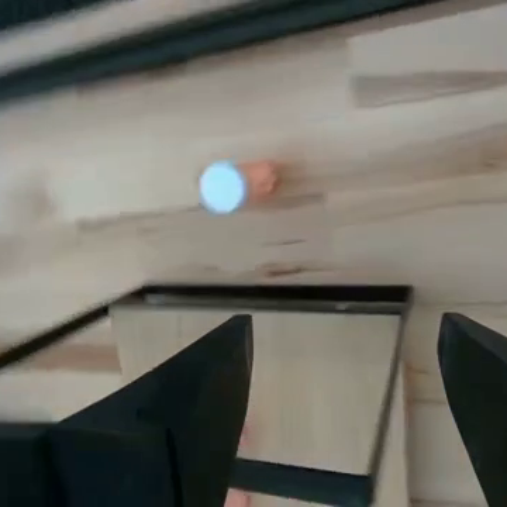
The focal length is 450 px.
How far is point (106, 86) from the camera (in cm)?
33.8
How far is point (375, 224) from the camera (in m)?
0.292
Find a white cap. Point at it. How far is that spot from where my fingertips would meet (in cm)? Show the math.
Where the fingertips would meet: at (341, 331), depth ≈ 10.9 cm
White cap: at (223, 183), depth ≈ 25.8 cm
Ahead = object depth − fingertip depth = 25.8 − 10.9 = 14.9 cm
Right of the fingertips ≈ -5.4 cm
Down from the fingertips ≈ -6.0 cm
Distance = √(ahead² + right² + down²) = √(14.9² + (-5.4)² + (-6.0)²) = 16.9 cm
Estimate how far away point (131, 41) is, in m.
0.306
